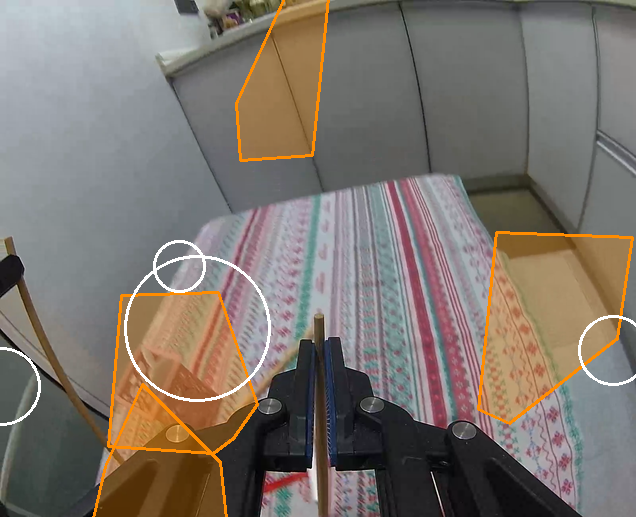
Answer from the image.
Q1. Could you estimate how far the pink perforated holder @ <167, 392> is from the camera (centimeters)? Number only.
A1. 24

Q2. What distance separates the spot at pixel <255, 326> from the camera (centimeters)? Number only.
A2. 37

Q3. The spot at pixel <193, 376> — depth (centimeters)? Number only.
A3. 28

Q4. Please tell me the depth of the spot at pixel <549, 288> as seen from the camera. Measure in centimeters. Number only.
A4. 56

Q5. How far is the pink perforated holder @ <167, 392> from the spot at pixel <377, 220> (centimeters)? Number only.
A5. 40

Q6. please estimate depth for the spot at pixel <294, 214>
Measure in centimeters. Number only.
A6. 54

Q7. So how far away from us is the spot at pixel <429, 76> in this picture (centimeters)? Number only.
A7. 71

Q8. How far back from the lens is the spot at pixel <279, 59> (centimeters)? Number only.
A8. 72

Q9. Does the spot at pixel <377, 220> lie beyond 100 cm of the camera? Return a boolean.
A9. false

